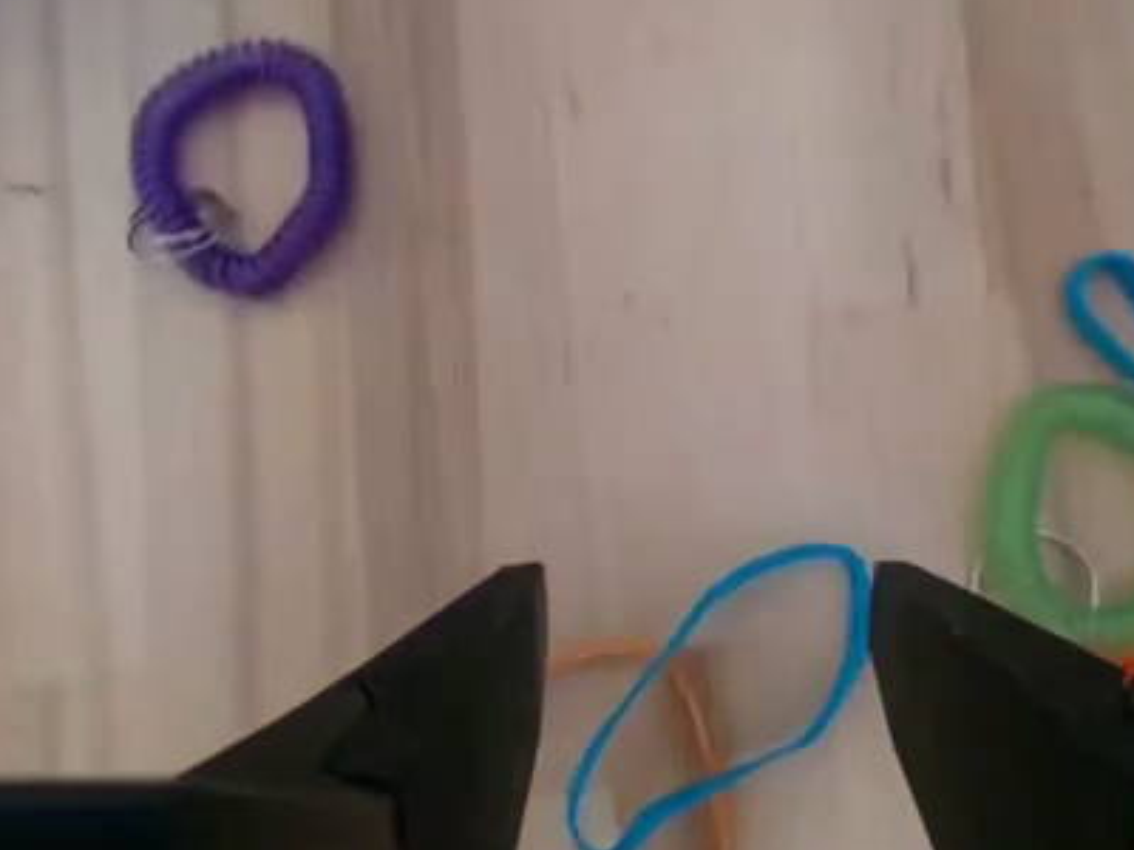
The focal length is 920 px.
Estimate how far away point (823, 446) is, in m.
0.18
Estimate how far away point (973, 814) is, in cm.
8.1
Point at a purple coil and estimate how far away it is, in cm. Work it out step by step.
Location: (242, 69)
Endpoints: (243, 43), (243, 296)
Span in the image = 296 − 43 = 253 px
Actual span ≈ 5.5 cm
Depth = focal length × actual span ÷ span in the image = 920 × 5.5 ÷ 253 = 20.0 cm
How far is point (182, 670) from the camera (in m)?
0.18
